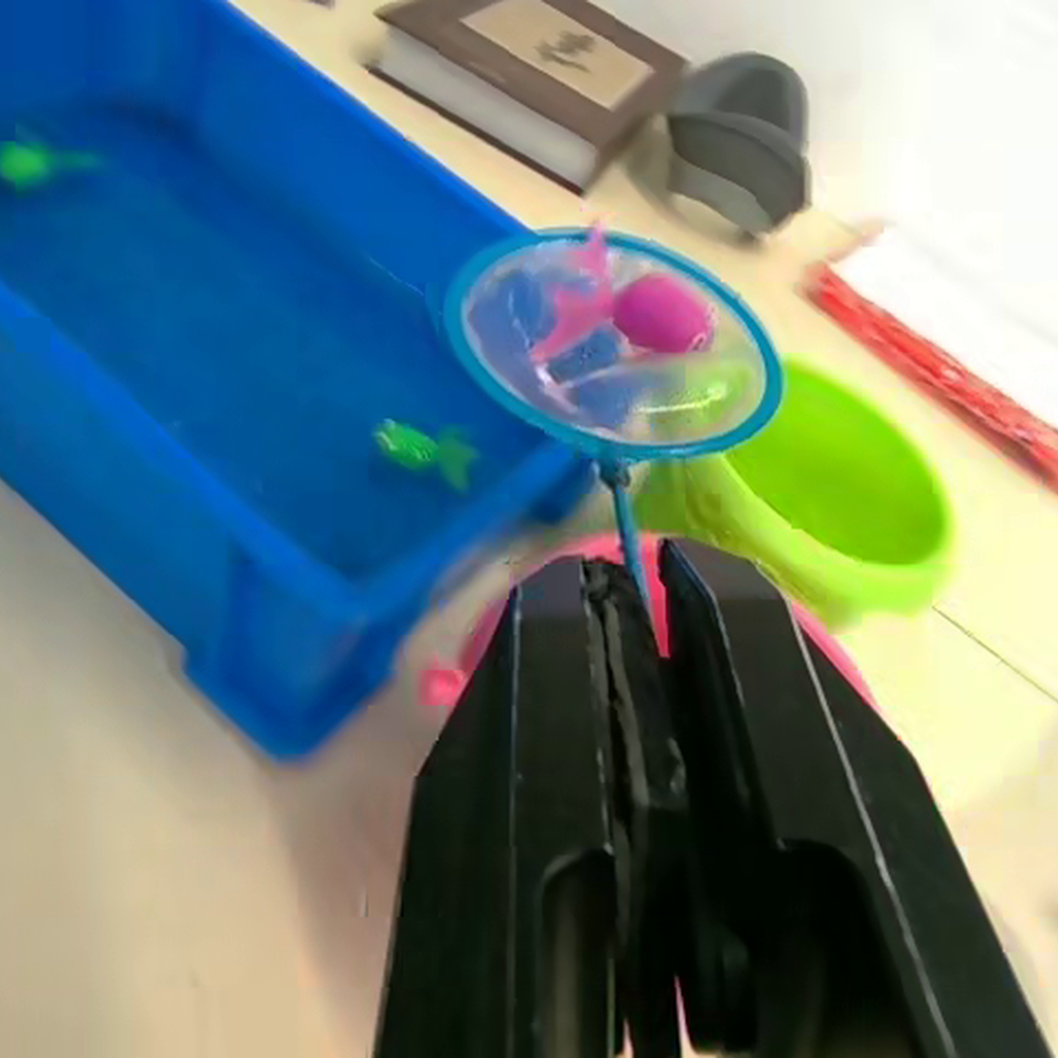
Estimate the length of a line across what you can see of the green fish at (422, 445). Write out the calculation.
Physical span ≈ 3.4 cm
Edges: (378, 427), (467, 465)
Apparent span = √((467 - 378)² + (465 - 427)²) = 97 px
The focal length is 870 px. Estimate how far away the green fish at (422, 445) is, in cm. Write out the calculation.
Depth = focal length · physical span / apparent span = 870 · 3.4 / 97 = 30.5 cm
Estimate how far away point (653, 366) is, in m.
0.185
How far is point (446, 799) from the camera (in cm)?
6.1
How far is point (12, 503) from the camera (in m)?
0.247
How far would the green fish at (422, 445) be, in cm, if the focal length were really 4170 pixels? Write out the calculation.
Depth = focal length · physical span / apparent span = 4170 · 3.4 / 97 = 146.2 cm
